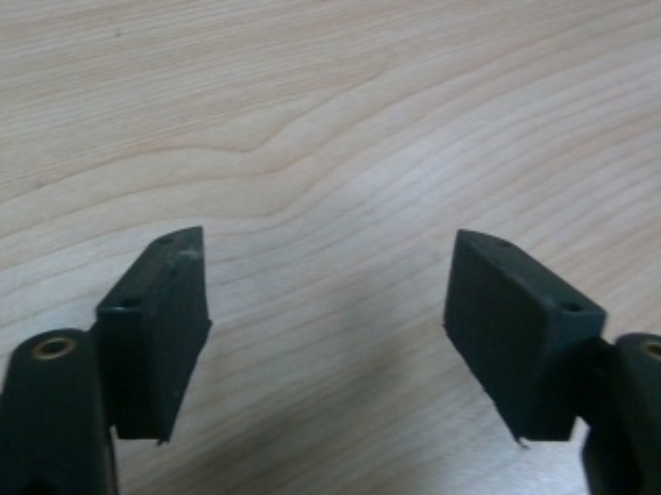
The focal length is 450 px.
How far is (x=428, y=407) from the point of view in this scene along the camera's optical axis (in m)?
0.120

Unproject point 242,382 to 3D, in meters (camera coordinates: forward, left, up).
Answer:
(0.118, 0.024, -0.036)

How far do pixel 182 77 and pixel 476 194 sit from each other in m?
0.110

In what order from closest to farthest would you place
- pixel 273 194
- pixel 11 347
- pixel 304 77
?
pixel 11 347, pixel 273 194, pixel 304 77

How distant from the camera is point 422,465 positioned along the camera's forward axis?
11.3 cm

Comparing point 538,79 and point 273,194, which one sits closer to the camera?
point 273,194

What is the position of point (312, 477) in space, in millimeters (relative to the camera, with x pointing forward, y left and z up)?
(109, 5, -56)

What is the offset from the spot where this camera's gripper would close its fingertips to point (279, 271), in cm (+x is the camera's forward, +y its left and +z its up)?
(1.9, 1.4, 0.1)

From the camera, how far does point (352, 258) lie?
0.449ft

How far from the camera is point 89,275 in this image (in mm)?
124

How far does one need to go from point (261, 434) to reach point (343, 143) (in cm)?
9.6

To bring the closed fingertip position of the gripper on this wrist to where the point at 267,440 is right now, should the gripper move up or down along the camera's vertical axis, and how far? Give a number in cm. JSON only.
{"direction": "down", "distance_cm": 4.1}

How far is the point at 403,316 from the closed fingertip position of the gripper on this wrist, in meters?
0.030

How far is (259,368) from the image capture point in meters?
0.120

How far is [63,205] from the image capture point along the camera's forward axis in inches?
5.20

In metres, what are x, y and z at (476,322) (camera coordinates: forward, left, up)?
(0.092, -0.029, -0.015)

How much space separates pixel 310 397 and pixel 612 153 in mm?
134

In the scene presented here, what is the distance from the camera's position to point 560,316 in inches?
2.85

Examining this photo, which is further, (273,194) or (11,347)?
(273,194)

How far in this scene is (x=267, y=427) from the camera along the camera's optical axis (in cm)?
11.3

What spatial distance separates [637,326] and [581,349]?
0.258ft

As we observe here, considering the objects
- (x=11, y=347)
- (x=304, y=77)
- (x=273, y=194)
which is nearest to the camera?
(x=11, y=347)

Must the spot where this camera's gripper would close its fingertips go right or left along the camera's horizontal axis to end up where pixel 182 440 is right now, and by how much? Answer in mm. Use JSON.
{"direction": "left", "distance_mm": 36}

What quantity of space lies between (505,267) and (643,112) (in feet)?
0.438

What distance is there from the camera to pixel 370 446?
0.374 feet

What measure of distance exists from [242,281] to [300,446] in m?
0.047
